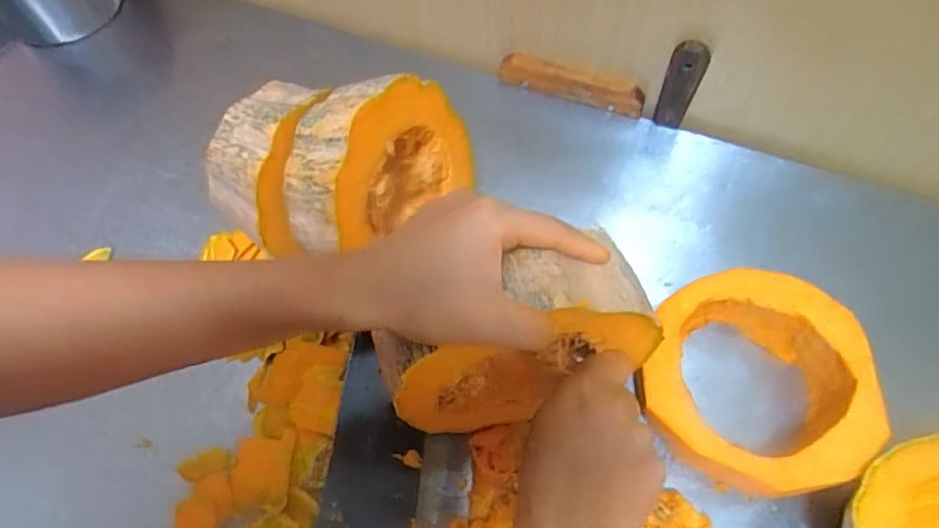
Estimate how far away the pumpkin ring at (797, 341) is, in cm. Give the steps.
Edges: (644, 388), (882, 388)
Physical span ≈ 17.2 cm
Apparent span = 882 - 644 = 238 px
Focal length ≈ 560 px
Distance from the camera = focal length * physical span / apparent span = 560 * 17.2 / 238 = 40.5 cm
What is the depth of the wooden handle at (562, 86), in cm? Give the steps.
Edges: (500, 63), (644, 102)
Physical span ≈ 15.1 cm
Apparent span = sqrt((644 - 500)^2 + (102 - 63)^2) = 149 px
Distance from the camera = focal length * physical span / apparent span = 560 * 15.1 / 149 = 56.8 cm
